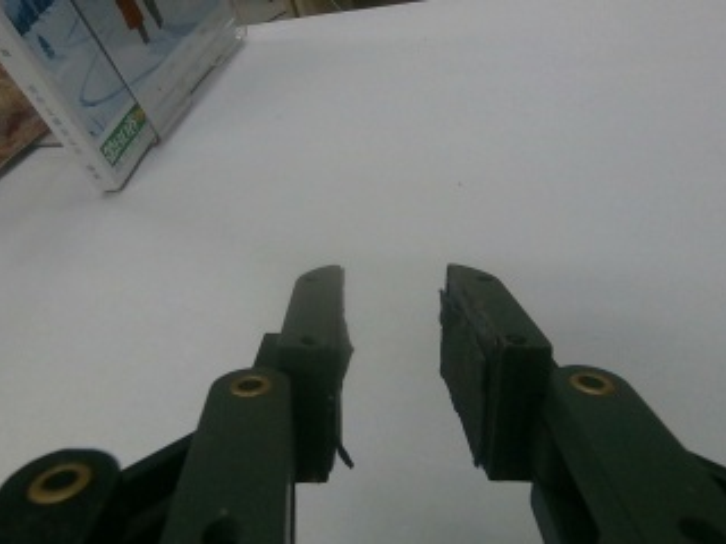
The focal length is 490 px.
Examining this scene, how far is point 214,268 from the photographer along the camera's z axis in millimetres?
231

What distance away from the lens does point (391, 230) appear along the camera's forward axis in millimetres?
221

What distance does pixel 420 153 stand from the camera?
0.251 metres

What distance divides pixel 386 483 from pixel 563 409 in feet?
0.324

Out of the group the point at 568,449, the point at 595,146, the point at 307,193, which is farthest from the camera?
the point at 307,193

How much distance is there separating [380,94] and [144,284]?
172 mm

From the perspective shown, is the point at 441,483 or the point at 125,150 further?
the point at 125,150

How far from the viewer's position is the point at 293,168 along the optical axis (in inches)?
10.52

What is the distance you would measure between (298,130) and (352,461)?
199 millimetres

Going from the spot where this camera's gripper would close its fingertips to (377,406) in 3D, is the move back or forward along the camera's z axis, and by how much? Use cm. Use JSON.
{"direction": "forward", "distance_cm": 5.7}

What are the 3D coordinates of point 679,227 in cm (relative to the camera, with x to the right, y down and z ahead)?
(11.9, -1.7, 18.8)

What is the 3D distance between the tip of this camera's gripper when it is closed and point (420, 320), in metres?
0.077

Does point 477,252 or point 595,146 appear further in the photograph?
point 595,146

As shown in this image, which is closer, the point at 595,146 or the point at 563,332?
the point at 563,332

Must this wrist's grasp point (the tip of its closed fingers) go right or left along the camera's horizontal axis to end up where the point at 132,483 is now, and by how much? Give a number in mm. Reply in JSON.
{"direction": "left", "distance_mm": 35}

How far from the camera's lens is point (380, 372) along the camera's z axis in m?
0.177

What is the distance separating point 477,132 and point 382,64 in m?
0.102

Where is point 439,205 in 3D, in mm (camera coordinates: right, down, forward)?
(34, -30, 224)

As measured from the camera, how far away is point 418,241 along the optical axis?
213 millimetres

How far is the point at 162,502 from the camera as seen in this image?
0.210ft

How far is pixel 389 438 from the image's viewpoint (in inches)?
6.36

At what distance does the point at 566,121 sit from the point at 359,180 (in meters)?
0.104

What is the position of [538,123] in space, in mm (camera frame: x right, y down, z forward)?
(86, -73, 244)

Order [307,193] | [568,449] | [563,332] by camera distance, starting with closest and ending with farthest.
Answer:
[568,449]
[563,332]
[307,193]

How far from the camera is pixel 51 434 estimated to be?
191 mm

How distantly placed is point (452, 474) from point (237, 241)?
0.148m

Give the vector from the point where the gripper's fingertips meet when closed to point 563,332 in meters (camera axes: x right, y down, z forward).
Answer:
(0.064, 0.012, 0.059)
